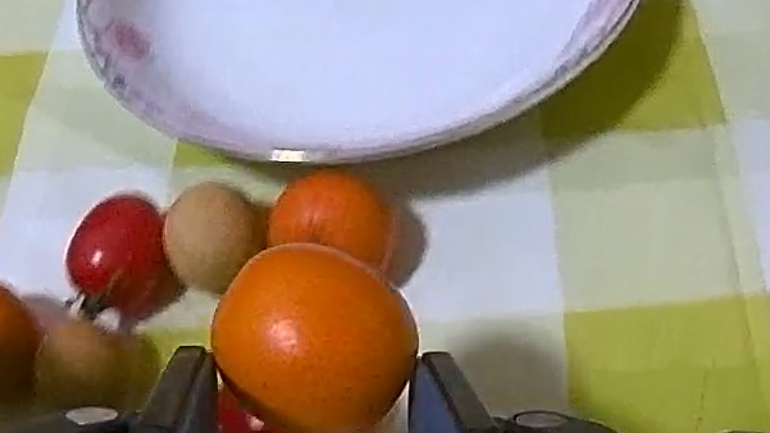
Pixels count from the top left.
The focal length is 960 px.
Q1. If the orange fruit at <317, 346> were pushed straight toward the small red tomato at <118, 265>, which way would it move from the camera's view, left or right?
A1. Left.

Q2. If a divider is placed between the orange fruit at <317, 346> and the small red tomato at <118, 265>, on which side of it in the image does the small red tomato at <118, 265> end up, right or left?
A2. Left.

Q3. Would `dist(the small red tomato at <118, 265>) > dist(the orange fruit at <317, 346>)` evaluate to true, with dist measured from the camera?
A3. Yes.

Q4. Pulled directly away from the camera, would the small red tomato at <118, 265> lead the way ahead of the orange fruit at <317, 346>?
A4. Yes.

